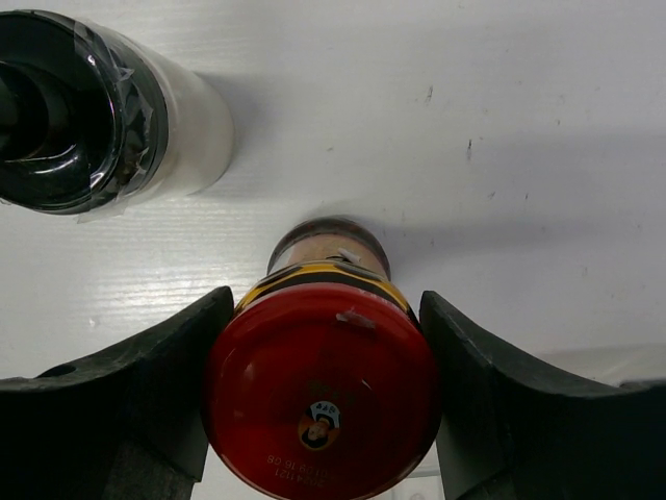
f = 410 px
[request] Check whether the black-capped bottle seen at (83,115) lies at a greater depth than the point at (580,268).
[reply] No.
